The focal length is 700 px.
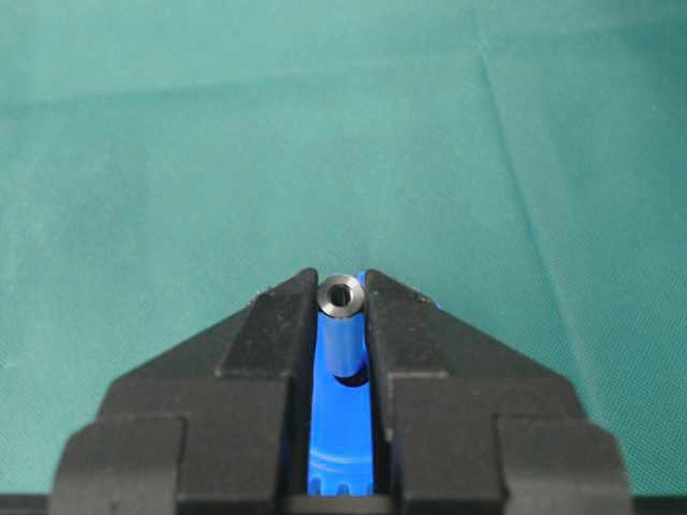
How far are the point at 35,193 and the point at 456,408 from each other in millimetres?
260

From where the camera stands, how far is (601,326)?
0.267 m

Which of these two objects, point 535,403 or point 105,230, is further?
point 105,230

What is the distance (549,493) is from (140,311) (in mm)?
220

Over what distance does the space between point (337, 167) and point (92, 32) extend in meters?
0.143

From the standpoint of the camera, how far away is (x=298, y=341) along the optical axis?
113mm

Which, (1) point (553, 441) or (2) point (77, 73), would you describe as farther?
(2) point (77, 73)

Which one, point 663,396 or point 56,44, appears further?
point 56,44

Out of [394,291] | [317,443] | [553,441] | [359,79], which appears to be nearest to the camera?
[553,441]

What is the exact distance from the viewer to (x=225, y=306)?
0.273 metres

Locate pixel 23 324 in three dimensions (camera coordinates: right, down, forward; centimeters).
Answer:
(-12.3, 2.2, 27.1)

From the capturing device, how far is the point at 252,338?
10.9 cm

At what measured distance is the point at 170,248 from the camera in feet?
0.935

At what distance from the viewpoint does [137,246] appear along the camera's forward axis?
0.938 ft

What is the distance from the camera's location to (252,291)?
27.6 centimetres

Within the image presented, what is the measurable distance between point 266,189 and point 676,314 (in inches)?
6.75

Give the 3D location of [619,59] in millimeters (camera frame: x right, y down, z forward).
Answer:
(132, -98, 327)

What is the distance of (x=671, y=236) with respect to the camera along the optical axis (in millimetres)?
284

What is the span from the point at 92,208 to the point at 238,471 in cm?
23.9

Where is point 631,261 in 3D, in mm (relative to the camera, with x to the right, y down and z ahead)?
(117, -3, 280)

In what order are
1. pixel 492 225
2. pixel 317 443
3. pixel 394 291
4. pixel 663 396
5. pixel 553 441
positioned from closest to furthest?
1. pixel 553 441
2. pixel 394 291
3. pixel 317 443
4. pixel 663 396
5. pixel 492 225

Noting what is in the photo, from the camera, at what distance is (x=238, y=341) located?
10.7 centimetres

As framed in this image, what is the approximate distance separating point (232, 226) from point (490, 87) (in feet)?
0.442
